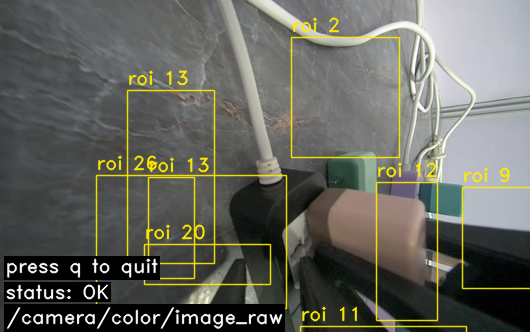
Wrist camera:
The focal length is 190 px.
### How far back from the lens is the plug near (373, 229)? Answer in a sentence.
Its depth is about 0.073 meters.

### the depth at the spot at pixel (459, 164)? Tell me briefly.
0.622 meters from the camera.

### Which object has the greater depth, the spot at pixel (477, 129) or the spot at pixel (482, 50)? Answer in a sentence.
The spot at pixel (477, 129) sits farther back.

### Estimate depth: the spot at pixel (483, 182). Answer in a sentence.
The spot at pixel (483, 182) sits about 0.575 meters away.

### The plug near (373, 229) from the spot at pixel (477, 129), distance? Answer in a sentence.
It's about 0.856 meters.

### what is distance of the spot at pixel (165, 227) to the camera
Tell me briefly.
Looks like 0.083 meters.

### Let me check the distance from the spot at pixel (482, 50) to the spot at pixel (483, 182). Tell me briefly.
About 0.364 meters.

